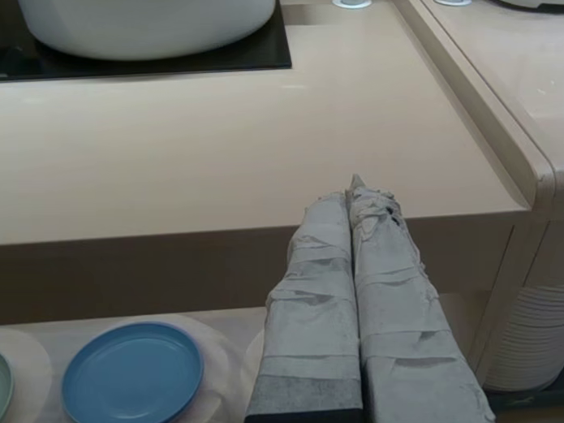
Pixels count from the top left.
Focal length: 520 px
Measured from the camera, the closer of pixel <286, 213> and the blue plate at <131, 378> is pixel <286, 213>.
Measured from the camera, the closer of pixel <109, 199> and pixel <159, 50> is pixel <109, 199>.
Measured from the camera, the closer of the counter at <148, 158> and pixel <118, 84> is the counter at <148, 158>.
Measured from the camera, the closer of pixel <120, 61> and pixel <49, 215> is pixel <49, 215>.
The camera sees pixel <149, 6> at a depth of 55.0 cm.
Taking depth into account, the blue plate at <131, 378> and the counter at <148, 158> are 41.5 cm apart.
